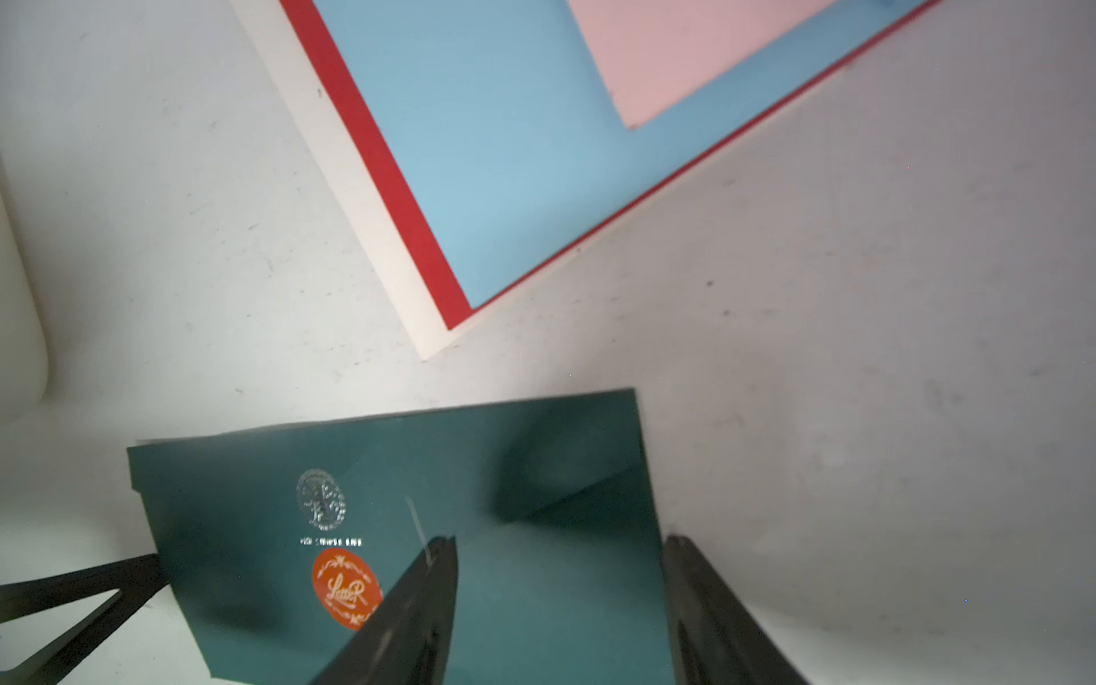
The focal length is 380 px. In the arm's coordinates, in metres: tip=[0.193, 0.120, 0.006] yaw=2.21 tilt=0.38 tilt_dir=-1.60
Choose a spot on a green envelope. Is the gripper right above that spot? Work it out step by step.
Green envelope: at (535, 475)
Where the gripper would land: (557, 547)
Gap right in the image ≈ -0.006 m
Gap up in the image ≈ 0.018 m
Image right, in the arm's axes = (cos(yaw), sin(yaw)) = (cos(2.21), sin(2.21)) = (-0.597, 0.803)
Image up, in the arm's axes = (-sin(yaw), cos(yaw)) = (-0.803, -0.597)
Move = gap right · image right + gap up · image up = -0.006 · (-0.597, 0.803) + 0.018 · (-0.803, -0.597) = (-0.011, -0.016) m
Goal = tip + move = (0.193, 0.120) + (-0.011, -0.016) = (0.182, 0.104) m
Length of the move = √((-0.011)² + (-0.016)²) = 0.019 m
Lined up (within 0.02 m)? 0.019 < 0.02, so yes
